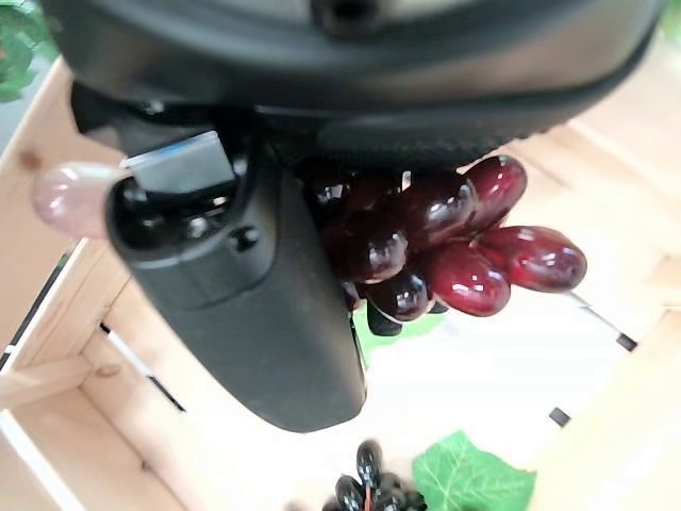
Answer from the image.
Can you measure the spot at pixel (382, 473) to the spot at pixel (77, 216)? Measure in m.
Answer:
0.224m
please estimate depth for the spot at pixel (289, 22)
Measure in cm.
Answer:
3.9cm
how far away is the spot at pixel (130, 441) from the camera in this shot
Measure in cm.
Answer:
27.6cm
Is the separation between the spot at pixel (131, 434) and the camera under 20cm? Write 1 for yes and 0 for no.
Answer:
0
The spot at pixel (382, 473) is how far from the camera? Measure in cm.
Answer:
21.5cm
